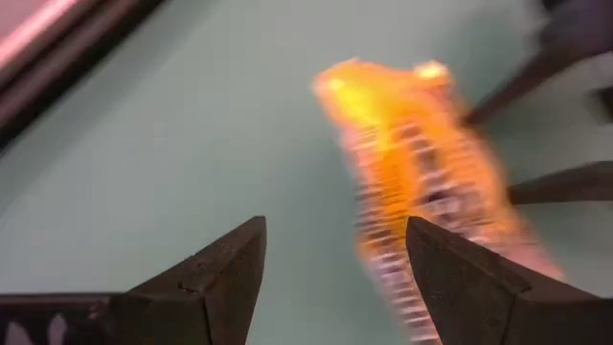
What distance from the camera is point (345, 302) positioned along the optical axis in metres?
0.155

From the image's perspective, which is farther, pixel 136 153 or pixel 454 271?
pixel 136 153

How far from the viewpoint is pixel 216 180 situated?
15.2 centimetres

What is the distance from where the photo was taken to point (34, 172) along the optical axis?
13.9cm

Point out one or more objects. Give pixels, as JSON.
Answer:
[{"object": "packet", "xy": [420, 172]}]

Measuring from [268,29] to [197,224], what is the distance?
0.108 meters

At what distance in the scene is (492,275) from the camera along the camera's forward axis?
0.211 feet

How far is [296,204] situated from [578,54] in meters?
0.176

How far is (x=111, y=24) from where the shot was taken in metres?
0.148

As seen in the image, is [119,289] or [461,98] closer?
[119,289]

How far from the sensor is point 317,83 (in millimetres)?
166

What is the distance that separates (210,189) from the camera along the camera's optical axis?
5.96 inches

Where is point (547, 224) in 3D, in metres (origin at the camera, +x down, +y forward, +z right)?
(0.029, 0.179, 0.139)

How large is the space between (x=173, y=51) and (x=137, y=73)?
21 mm

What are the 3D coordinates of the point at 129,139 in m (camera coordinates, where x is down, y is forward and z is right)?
(-0.017, 0.148, -0.086)

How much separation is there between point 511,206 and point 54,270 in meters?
0.237

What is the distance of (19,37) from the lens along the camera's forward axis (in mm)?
132

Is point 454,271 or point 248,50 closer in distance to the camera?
point 454,271
